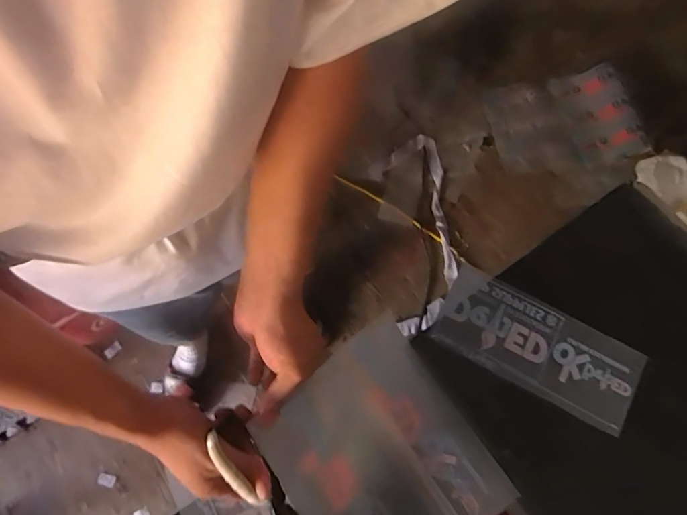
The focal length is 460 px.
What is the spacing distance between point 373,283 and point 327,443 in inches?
35.63

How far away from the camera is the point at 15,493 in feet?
3.896

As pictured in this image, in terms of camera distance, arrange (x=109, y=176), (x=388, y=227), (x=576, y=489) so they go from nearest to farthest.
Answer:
1. (x=109, y=176)
2. (x=576, y=489)
3. (x=388, y=227)

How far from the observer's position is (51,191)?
0.934 ft

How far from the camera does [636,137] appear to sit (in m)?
1.418

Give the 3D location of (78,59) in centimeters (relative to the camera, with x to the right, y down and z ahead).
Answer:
(-12.1, -9.1, 21.1)

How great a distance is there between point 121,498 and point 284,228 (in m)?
1.119

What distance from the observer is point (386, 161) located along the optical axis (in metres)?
1.442

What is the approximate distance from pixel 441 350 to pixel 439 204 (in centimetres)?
93.9

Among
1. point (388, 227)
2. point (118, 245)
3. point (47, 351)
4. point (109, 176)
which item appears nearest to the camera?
point (109, 176)

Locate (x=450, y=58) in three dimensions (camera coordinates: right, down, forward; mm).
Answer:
(356, -663, 1532)

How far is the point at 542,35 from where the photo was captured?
5.341ft

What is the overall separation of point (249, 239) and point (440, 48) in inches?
54.09

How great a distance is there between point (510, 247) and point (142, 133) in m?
1.226

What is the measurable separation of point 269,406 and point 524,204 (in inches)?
47.04

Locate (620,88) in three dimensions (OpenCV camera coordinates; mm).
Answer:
(887, -541, 1476)

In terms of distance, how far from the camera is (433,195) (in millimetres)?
1415

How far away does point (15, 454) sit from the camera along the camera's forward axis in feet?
3.950

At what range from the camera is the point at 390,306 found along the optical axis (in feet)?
4.316

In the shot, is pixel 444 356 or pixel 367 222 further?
pixel 367 222

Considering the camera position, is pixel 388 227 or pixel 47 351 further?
pixel 388 227

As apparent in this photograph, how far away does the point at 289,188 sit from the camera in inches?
15.22

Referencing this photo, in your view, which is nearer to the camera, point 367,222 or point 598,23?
point 367,222
